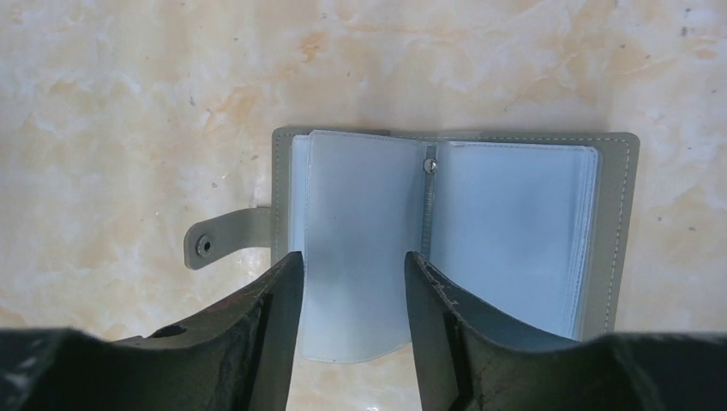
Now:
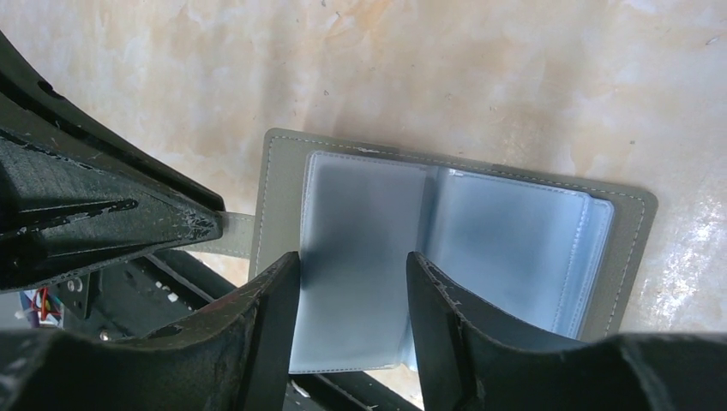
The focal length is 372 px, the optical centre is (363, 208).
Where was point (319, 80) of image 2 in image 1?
[204, 173]
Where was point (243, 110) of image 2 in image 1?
[127, 214]
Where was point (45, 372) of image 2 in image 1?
on the gripper
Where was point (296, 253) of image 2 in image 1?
on the gripper
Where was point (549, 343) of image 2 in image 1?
on the gripper
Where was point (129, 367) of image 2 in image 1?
on the gripper
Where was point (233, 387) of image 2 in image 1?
on the gripper
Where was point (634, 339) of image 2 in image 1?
on the gripper
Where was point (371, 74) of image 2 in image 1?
[255, 162]
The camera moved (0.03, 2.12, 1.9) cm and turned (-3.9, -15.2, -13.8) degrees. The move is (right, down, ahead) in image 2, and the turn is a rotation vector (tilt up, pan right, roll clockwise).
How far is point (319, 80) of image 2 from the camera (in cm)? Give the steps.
Same point in image 1: (204, 173)
Lens distortion: small
Without the rotation = (204, 173) rotated by (3.9, 15.2, 13.8) degrees = (324, 127)
Disparity in y = 127 - 80 = 47 px
Pixels from centre = 127 - 208 = -81 px
Depth = (focal length * move down - pixels from centre * move ahead) / disparity = (372 * 2.12 - (-81) * 1.9) / 47 = (788.64 - (-153.9)) / 47 = 942.54 / 47 = 20.1 cm
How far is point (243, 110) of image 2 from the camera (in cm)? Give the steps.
Same point in image 1: (127, 214)
Lens distortion: small
Without the rotation = (127, 214) rotated by (3.9, 15.2, 13.8) degrees = (254, 150)
Disparity in y = 150 - 110 = 40 px
Pixels from centre = 150 - 208 = -58 px
Depth = (focal length * move down - pixels from centre * move ahead) / disparity = (372 * 2.12 - (-58) * 1.9) / 40 = (788.64 - (-110.2)) / 40 = 898.84 / 40 = 22.5 cm
